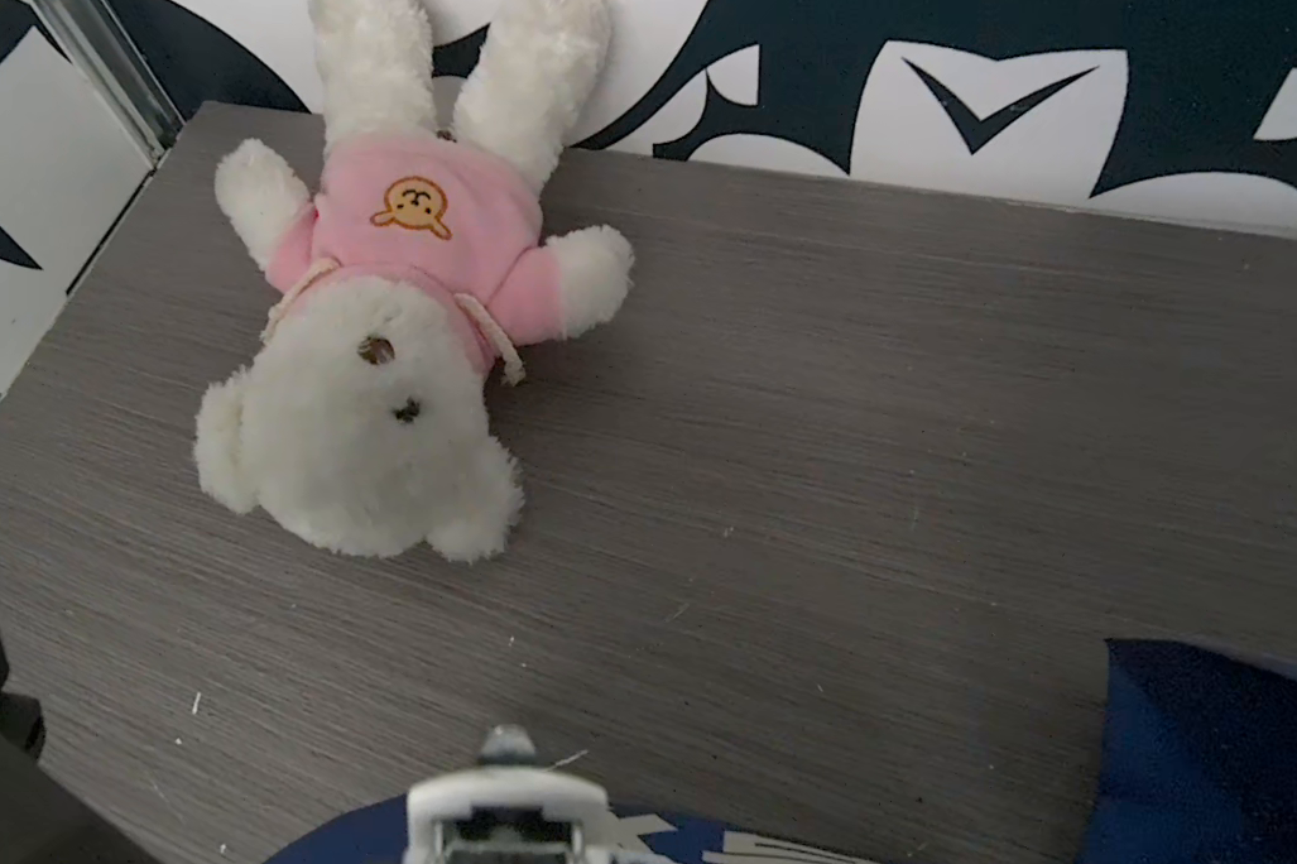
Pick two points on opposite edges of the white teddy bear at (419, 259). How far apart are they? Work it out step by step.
Actual span ≈ 19.8 cm
Edges: (245, 246), (630, 276)
Apparent span = √((630 − 245)² + (276 − 246)²) = 386 px
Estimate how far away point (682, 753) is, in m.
0.358
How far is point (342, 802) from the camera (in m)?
0.383
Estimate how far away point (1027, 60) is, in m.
0.410
